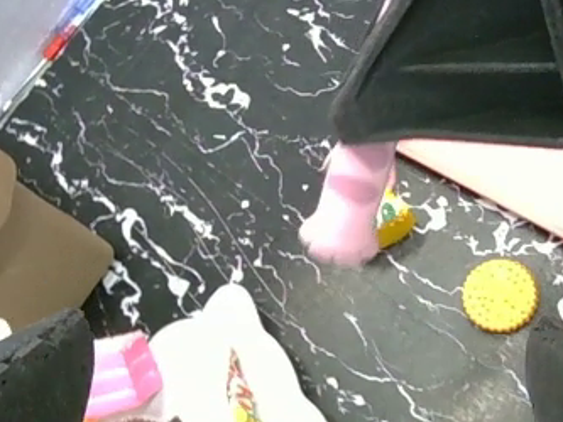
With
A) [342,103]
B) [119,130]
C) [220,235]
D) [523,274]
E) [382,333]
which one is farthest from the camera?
[119,130]

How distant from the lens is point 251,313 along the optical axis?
1.669ft

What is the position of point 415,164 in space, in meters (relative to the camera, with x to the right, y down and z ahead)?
(0.097, -0.033, 0.525)

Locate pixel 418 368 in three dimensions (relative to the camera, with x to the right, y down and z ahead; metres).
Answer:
(0.091, 0.104, 0.475)

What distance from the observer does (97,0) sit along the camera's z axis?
691 millimetres

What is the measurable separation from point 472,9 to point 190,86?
459 mm

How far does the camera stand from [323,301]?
514mm

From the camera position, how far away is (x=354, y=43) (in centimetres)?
57.8

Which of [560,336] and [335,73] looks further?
[335,73]

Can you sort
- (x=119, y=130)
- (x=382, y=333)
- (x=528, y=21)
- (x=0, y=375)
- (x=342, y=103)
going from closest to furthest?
(x=0, y=375), (x=528, y=21), (x=342, y=103), (x=382, y=333), (x=119, y=130)

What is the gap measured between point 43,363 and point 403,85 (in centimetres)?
12.5

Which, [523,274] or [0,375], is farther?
[523,274]

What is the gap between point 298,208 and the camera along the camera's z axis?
1.791 feet

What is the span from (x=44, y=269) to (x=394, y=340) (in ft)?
0.807

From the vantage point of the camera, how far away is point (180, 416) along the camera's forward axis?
14.35 inches

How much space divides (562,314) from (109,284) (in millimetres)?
338

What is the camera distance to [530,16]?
0.177 meters

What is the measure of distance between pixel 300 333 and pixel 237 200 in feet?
0.388

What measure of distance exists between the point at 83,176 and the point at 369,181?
0.434m

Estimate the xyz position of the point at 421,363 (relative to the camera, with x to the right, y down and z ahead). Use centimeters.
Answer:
(9.3, 10.1, 47.5)

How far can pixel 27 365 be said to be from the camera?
117 millimetres

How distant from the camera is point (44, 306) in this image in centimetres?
53.5
